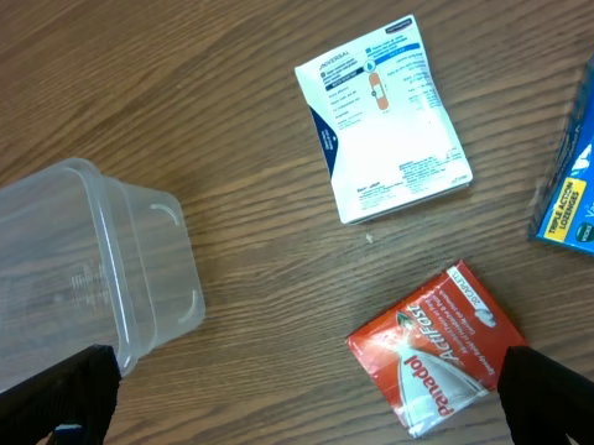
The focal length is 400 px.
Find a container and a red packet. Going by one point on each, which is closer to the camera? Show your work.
Container: pixel (55, 271), depth ≈ 36.8 cm
Red packet: pixel (428, 350), depth ≈ 23.5 cm
Depths: 23.5 < 36.8
Closer to the camera: red packet
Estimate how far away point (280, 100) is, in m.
0.305
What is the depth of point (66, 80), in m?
0.375
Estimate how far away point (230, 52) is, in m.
0.320
